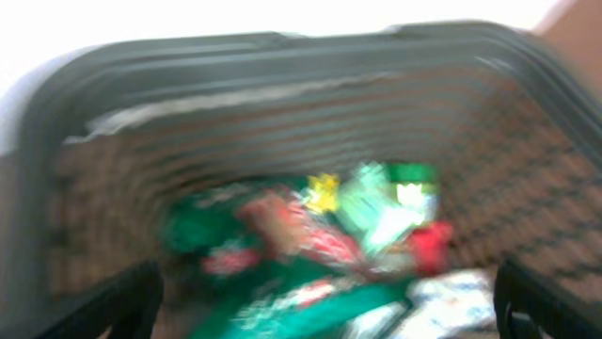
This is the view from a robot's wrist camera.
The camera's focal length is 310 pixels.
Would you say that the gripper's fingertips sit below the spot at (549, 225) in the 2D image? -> Yes.
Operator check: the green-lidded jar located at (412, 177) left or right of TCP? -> For the green-lidded jar located at (412, 177), it's right.
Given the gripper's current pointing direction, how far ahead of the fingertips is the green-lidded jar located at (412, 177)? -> 29.8 centimeters more.
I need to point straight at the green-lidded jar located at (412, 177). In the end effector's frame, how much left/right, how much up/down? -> You'd move 14.9 centimeters to the right and 12.0 centimeters down.
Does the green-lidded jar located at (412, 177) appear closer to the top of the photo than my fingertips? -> Yes.
